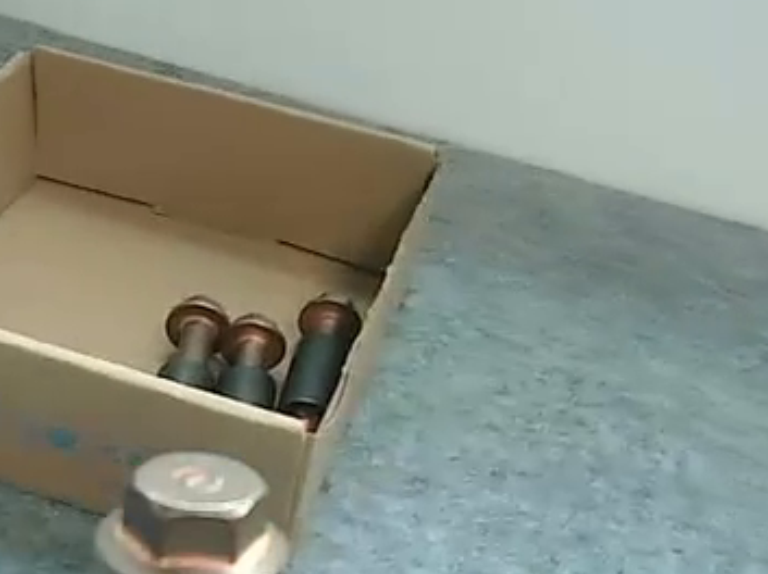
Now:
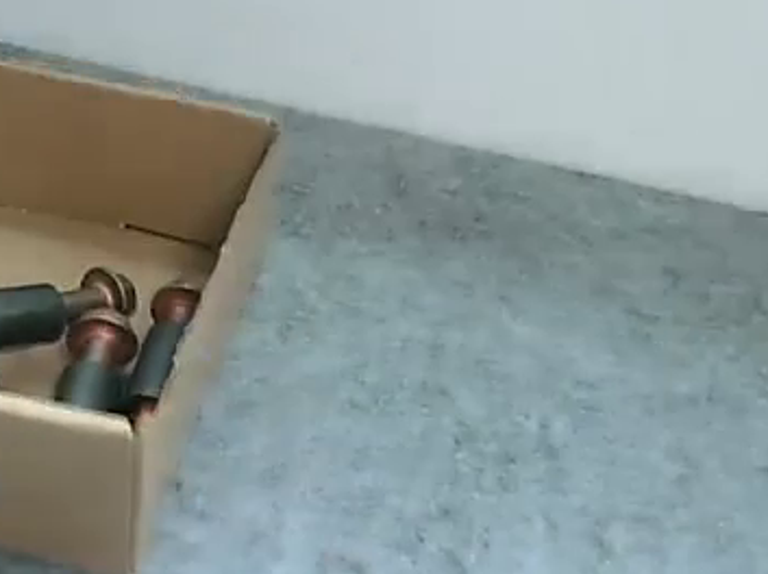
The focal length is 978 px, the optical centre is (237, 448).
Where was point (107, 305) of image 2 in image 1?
[262, 313]
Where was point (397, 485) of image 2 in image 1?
[533, 509]
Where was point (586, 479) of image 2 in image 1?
[721, 520]
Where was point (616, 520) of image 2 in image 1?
[749, 562]
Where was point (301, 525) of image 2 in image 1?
[440, 537]
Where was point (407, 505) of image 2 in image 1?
[543, 528]
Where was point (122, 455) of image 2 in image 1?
[292, 454]
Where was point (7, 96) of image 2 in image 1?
[185, 114]
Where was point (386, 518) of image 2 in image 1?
[522, 538]
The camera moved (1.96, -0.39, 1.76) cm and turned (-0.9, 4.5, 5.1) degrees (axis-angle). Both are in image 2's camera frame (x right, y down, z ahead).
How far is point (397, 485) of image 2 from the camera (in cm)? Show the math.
Match in image 1: (533, 509)
Lens distortion: small
With the camera's turn undone = (533, 509) rotated by (0.9, -4.5, -5.1) degrees = (454, 470)
Disparity in x = 454 − 397 = 57 px
Pixels from centre = 454 − 237 = 217 px
Depth = (focal length × move right − pixels from centre × move ahead) ÷ disparity = (978 × 1.96 − 217 × 1.76) ÷ 57 = (1916.88 − 381.92) ÷ 57 = 1534.96 ÷ 57 = 26.9 cm
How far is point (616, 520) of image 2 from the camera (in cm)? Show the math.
Match in image 1: (749, 562)
Lens distortion: small
With the camera's turn undone = (749, 562) rotated by (0.9, -4.5, -5.1) degrees = (661, 502)
Disparity in x = 661 − 616 = 45 px
Pixels from centre = 661 − 237 = 424 px
Depth = (focal length × move right − pixels from centre × move ahead) ÷ disparity = (978 × 1.96 − 424 × 1.76) ÷ 45 = (1916.88 − 746.24) ÷ 45 = 1170.64 ÷ 45 = 26.0 cm
